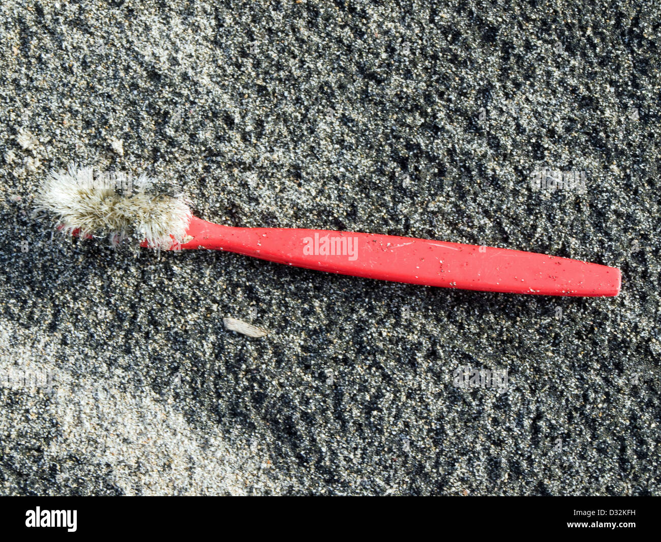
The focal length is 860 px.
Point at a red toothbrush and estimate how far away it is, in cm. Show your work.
Location: (318, 244)
Endpoints: (36, 200), (619, 287)
Apparent span = √((619 − 36)² + (287 − 200)²) = 589 px
Real span ≈ 17.0 cm
Depth = focal length × real span / apparent span = 860 × 17.0 / 589 = 24.8 cm
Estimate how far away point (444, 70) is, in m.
0.26
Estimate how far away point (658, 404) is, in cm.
25.5
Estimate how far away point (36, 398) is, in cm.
25.4
